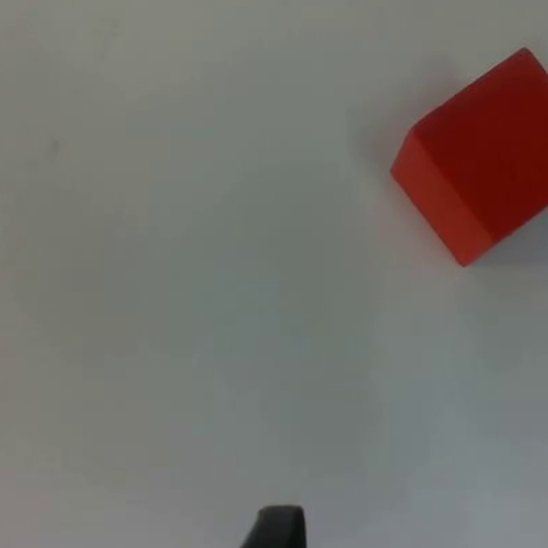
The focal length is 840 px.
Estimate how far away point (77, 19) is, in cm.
32.7
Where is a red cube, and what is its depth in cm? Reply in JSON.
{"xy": [507, 145], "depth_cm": 28.2}
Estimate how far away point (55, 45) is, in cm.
32.5
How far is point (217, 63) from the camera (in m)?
0.328
